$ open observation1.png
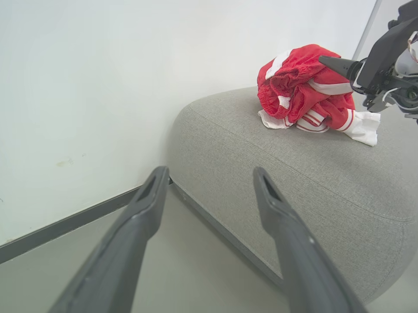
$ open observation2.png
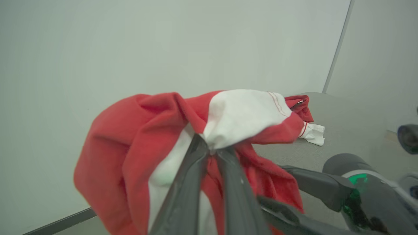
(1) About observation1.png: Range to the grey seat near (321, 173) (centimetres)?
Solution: 36.5cm
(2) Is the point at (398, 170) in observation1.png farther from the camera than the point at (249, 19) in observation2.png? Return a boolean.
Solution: false
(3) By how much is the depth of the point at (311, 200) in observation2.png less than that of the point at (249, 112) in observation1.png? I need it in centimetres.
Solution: 10.9cm
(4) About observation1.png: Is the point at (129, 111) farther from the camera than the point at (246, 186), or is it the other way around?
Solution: the point at (129, 111)
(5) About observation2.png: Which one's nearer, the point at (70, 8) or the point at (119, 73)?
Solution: the point at (70, 8)
